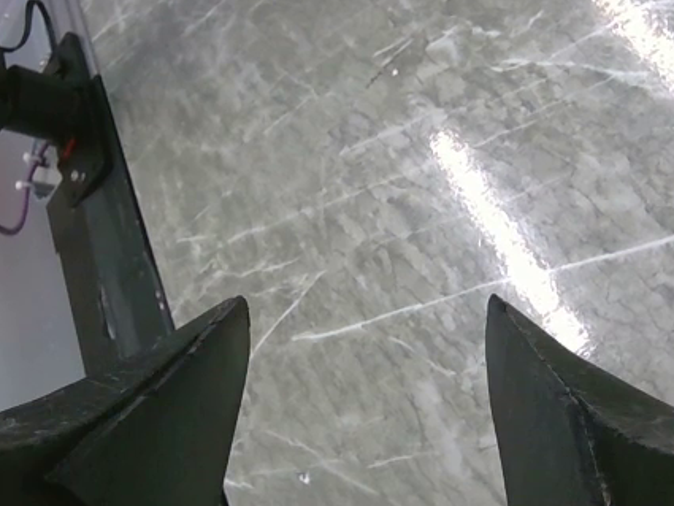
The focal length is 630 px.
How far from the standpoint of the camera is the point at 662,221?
9.95 inches

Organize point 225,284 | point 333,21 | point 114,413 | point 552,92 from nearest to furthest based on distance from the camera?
1. point 114,413
2. point 552,92
3. point 333,21
4. point 225,284

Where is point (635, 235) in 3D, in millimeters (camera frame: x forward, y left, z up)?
(260, -129, 8)

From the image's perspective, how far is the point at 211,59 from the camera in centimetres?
50.1

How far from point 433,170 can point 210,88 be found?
236mm

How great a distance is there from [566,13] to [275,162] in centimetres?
21.3

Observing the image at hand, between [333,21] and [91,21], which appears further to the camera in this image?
[91,21]

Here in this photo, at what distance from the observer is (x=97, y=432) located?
0.078 meters

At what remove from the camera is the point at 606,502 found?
0.209 ft

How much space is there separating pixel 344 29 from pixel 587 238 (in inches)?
8.53

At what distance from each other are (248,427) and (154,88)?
31.1 centimetres

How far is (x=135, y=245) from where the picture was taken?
1.756 feet

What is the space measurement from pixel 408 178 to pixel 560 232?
97mm

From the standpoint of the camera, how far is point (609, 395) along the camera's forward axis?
8.6 centimetres

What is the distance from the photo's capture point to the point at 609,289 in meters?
0.264

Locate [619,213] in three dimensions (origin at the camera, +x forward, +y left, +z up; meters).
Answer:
(0.266, -0.125, 0.018)

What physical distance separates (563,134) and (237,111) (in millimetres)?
260

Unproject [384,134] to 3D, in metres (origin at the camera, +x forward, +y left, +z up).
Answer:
(0.366, -0.028, 0.070)

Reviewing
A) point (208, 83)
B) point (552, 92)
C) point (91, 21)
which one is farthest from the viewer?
point (91, 21)

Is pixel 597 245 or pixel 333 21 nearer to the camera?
pixel 597 245

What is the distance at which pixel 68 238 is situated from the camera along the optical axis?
0.614 meters

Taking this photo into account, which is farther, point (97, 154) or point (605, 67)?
point (97, 154)

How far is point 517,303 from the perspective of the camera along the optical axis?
29.4 cm
